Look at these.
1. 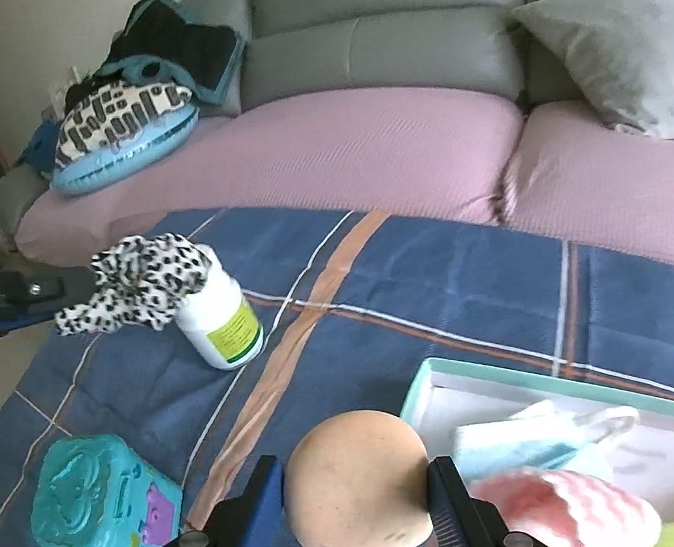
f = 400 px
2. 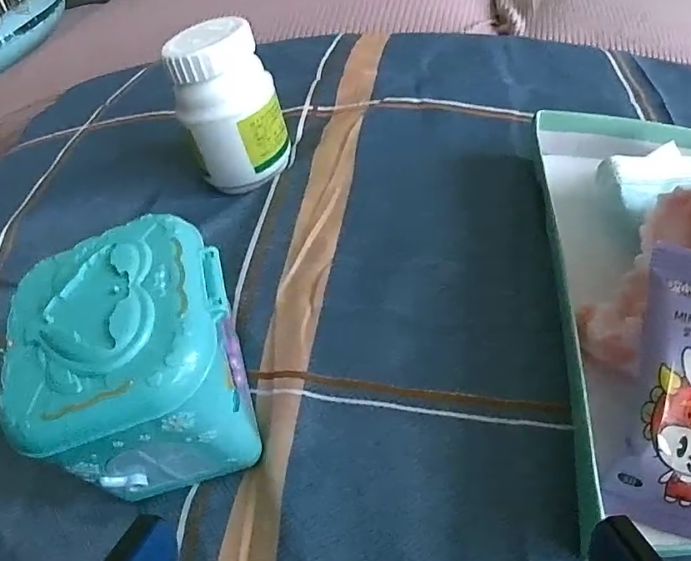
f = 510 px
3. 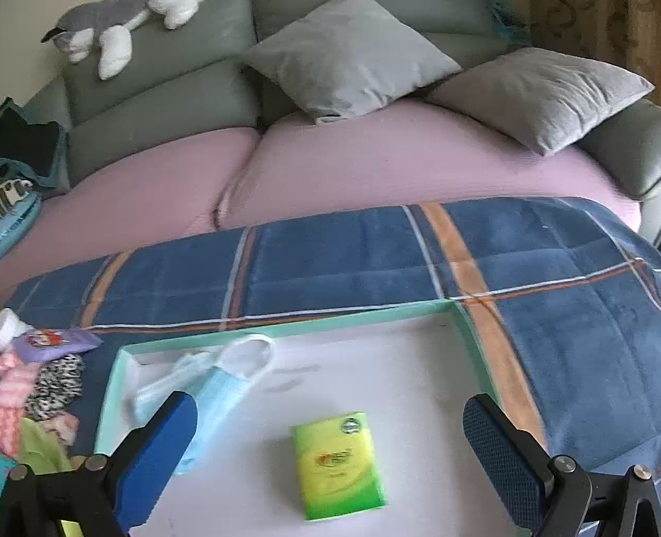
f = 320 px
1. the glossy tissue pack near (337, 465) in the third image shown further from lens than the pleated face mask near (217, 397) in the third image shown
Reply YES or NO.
NO
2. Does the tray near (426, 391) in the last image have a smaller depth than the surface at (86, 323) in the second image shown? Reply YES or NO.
NO
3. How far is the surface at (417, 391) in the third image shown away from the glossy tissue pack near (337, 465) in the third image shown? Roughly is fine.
8 centimetres
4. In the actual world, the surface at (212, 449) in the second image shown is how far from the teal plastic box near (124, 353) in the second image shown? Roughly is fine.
5 centimetres
